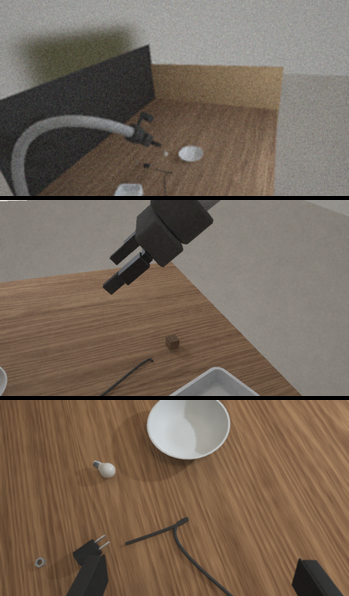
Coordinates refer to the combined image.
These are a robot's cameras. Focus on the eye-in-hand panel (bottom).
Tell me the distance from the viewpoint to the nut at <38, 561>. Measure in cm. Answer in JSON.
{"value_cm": 37.1}

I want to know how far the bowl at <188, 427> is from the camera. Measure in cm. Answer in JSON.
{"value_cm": 44.0}

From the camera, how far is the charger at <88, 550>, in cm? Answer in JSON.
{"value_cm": 35.2}

